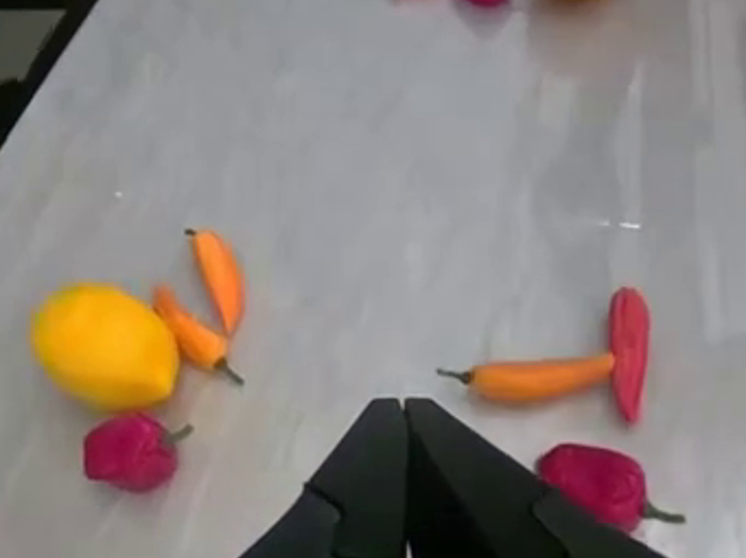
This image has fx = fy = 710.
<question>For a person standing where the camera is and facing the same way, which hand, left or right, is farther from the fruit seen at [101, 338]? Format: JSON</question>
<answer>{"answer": "right"}</answer>
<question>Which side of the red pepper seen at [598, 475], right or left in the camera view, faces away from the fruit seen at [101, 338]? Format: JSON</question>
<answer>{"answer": "right"}</answer>
